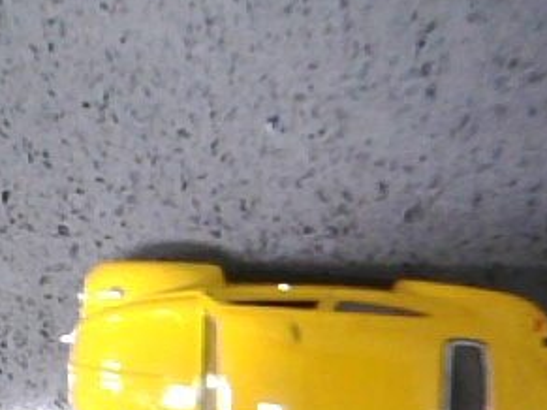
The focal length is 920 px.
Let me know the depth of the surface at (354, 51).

Approximately 21.2 cm.

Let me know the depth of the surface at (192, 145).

Approximately 21.7 cm.

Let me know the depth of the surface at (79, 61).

Approximately 22.4 cm.

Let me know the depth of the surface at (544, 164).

Approximately 20.3 cm.

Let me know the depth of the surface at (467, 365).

Approximately 17.3 cm.

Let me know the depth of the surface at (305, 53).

Approximately 21.4 cm.

